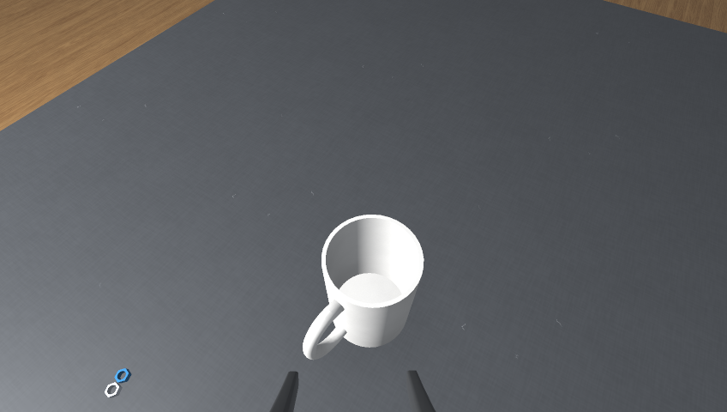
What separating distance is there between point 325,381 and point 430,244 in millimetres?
163

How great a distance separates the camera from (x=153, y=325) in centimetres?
33.0

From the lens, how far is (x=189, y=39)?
0.577 meters

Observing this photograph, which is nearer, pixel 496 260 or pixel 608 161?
pixel 496 260

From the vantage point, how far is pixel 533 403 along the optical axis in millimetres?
297

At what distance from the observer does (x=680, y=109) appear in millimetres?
495

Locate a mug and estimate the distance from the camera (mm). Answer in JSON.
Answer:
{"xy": [366, 275], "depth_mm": 354}

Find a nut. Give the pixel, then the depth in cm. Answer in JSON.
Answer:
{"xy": [120, 373], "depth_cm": 30.6}

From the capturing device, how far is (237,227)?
387mm

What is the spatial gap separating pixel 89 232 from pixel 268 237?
18.7 centimetres

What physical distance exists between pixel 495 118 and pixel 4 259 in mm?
567

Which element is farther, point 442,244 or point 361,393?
point 442,244

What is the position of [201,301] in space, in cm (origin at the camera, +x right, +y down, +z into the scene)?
(-15.1, 8.9, 34.3)

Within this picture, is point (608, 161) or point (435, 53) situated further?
point (435, 53)

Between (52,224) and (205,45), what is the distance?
13.14 inches

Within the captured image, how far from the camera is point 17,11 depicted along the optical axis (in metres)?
1.888

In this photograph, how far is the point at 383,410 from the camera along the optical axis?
29.4cm

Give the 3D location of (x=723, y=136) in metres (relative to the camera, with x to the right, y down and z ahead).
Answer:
(0.455, -0.087, 0.467)

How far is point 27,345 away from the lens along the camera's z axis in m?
0.320
